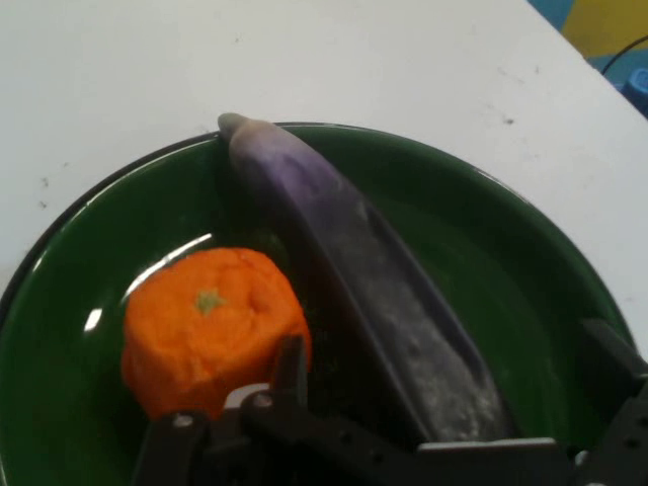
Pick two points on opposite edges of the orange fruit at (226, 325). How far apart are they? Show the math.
True span ≈ 6.1 cm
Opposite edges: (122, 373), (294, 295)
Span in pixels = √((294 − 122)² + (373 − 295)²) = 189 px
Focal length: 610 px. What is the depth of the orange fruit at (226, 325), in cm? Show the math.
Distance from the camera = focal length × true span ÷ span in pixels = 610 × 6.1 ÷ 189 = 19.7 cm
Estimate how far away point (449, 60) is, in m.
0.383
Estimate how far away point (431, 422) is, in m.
0.182
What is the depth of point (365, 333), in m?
0.195
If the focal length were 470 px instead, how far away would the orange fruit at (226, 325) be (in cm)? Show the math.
Distance from the camera = focal length × true span ÷ span in pixels = 470 × 6.1 ÷ 189 = 15.2 cm
